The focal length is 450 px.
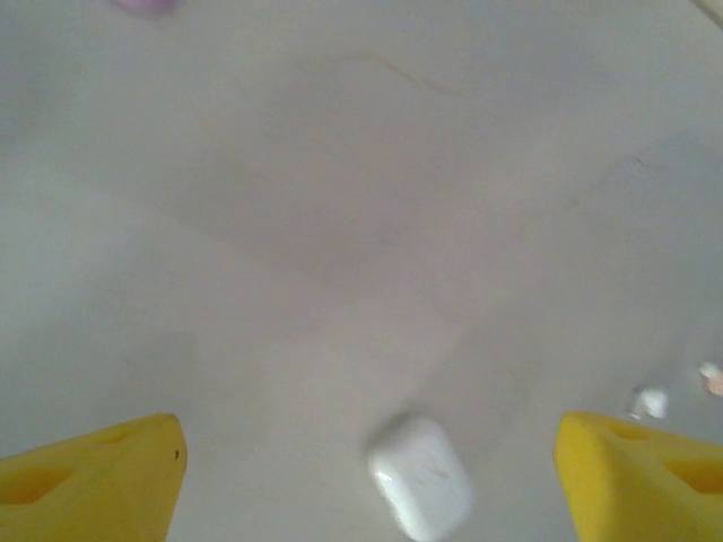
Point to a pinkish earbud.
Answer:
[711,376]

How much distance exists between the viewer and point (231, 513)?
0.674ft

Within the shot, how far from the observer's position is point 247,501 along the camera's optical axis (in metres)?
0.209

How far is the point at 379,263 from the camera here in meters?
0.261

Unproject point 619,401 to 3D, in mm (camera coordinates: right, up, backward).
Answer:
(187, -95, -319)

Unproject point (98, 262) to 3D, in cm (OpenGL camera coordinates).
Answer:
(-12.1, 0.4, -20.2)

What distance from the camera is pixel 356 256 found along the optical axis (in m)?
0.256

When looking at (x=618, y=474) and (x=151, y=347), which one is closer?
(x=618, y=474)

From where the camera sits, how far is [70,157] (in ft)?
0.674

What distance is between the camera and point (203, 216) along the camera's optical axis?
225mm

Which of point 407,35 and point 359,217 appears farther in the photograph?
point 407,35

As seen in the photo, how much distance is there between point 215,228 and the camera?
227 mm

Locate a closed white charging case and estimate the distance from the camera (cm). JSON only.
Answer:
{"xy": [420, 477], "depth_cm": 23.0}

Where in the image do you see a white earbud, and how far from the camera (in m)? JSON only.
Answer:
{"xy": [650, 401], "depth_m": 0.327}

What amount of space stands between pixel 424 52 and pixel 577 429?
0.286m

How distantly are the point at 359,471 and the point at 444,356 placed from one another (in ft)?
0.268

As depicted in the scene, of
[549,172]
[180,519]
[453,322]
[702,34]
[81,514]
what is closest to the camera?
[81,514]

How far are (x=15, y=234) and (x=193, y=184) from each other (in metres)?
0.079

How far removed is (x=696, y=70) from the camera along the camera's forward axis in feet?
1.471

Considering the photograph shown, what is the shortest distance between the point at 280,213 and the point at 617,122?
313mm
